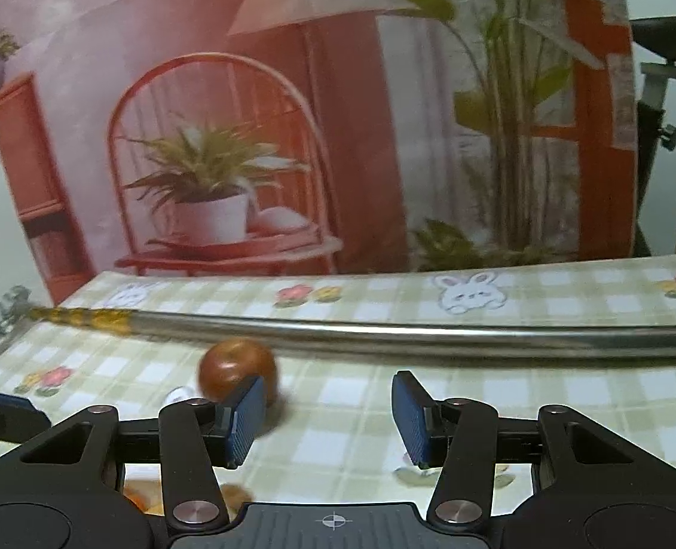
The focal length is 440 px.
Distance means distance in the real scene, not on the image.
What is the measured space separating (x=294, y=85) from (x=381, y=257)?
31.4 cm

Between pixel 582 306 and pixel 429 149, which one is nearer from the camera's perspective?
pixel 582 306

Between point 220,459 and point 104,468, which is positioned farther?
point 220,459

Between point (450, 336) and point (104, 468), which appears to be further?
point (450, 336)

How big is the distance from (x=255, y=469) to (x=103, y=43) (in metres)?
0.74

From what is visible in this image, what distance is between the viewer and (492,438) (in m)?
0.08

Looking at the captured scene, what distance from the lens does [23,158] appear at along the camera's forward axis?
76.5 cm

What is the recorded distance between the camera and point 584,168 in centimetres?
60.1

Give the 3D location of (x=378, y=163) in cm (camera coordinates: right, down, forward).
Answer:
(6.2, -17.1, 67.4)

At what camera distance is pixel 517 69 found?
561 millimetres

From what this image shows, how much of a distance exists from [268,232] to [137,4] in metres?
0.47

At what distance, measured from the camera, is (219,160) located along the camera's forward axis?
714 mm

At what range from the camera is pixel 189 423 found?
8.5 cm

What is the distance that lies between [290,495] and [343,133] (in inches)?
20.97

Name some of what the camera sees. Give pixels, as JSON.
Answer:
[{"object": "apple", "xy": [237, 367]}]

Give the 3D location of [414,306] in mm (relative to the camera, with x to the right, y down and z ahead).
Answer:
(80, 33, 461)

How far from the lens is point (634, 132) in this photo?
558mm

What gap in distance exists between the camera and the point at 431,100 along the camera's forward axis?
2.007 ft
